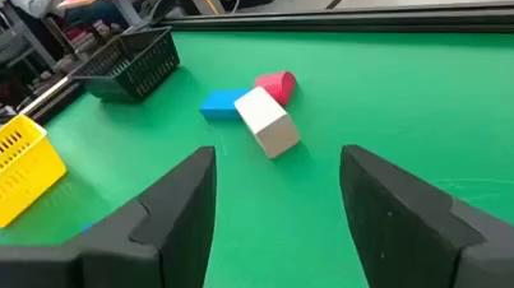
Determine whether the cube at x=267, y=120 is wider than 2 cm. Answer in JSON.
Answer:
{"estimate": true}
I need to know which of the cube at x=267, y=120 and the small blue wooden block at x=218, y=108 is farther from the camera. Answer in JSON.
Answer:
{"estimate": "small blue wooden block"}
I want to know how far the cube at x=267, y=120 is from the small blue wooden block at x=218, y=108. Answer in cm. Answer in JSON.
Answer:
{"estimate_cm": 9.2}
